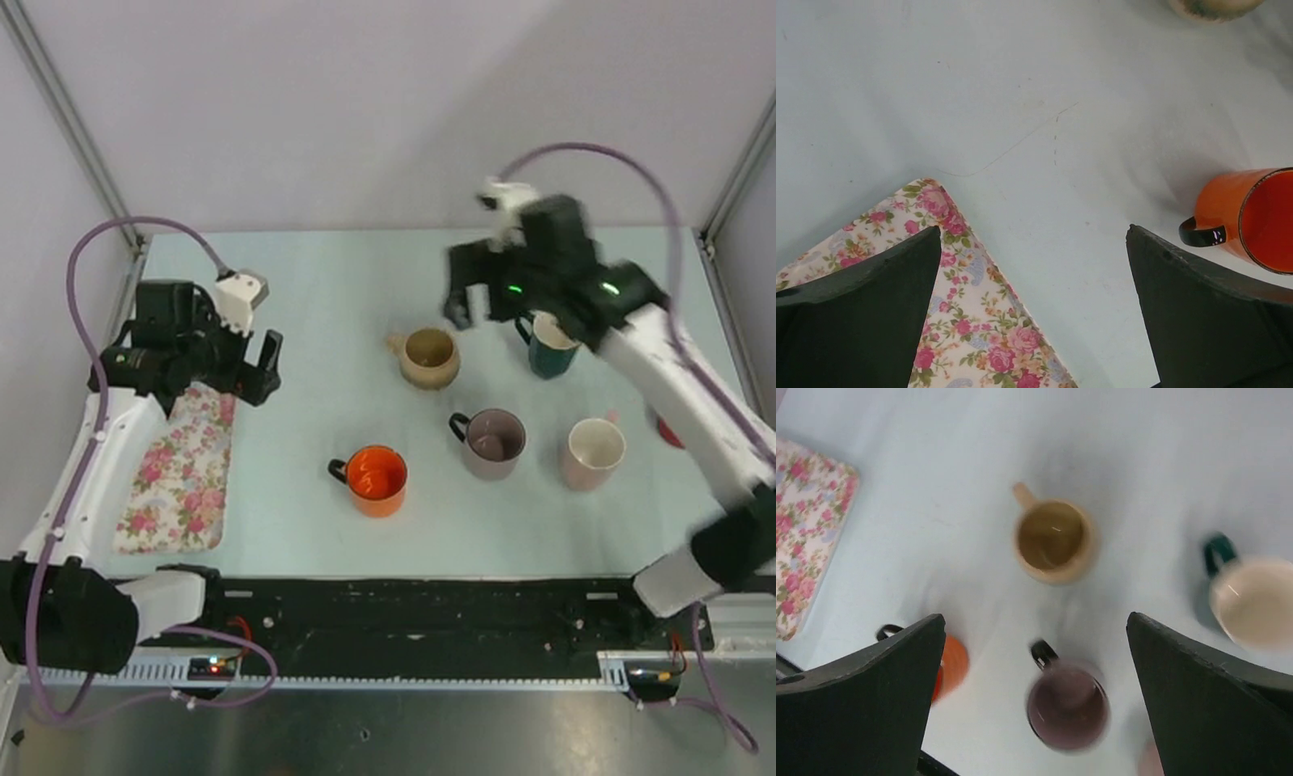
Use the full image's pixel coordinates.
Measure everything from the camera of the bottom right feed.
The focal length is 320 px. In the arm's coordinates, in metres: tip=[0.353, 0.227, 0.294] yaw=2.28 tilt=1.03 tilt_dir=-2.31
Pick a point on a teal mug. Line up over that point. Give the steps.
Teal mug: pixel (1252, 600)
Going straight down, the gripper lands at: (1082, 623)
Offset right in the image ≈ 0.181 m
Offset up in the image ≈ 0.022 m
Image right, in the arm's axes = (cos(yaw), sin(yaw)) = (cos(2.28), sin(2.28)) = (-0.651, 0.759)
Image up, in the arm's axes = (-sin(yaw), cos(yaw)) = (-0.759, -0.651)
Move = offset right * image right + offset up * image up = 0.181 * (-0.651, 0.759) + 0.022 * (-0.759, -0.651) = (-0.135, 0.123) m
New position = tip + move = (0.353, 0.227) + (-0.135, 0.123) = (0.218, 0.350) m
Length of the move = sqrt((-0.135)^2 + 0.123^2) = 0.183 m
Lined up already (within 0.02 m)? 0.183 >= 0.02, so no
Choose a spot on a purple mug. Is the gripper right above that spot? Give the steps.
Purple mug: pixel (1068, 711)
Going straight down, the gripper lands at: (1082, 623)
Offset right in the image ≈ -0.020 m
Offset up in the image ≈ -0.114 m
Image right, in the arm's axes = (cos(yaw), sin(yaw)) = (cos(2.28), sin(2.28)) = (-0.651, 0.759)
Image up, in the arm's axes = (-sin(yaw), cos(yaw)) = (-0.759, -0.651)
Move = offset right * image right + offset up * image up = -0.020 * (-0.651, 0.759) + (-0.114) * (-0.759, -0.651) = (0.100, 0.059) m
New position = tip + move = (0.353, 0.227) + (0.100, 0.059) = (0.453, 0.286) m
Length of the move = sqrt(0.100^2 + 0.059^2) = 0.116 m
Lined up (within 0.02 m)? 0.116 >= 0.02, so no
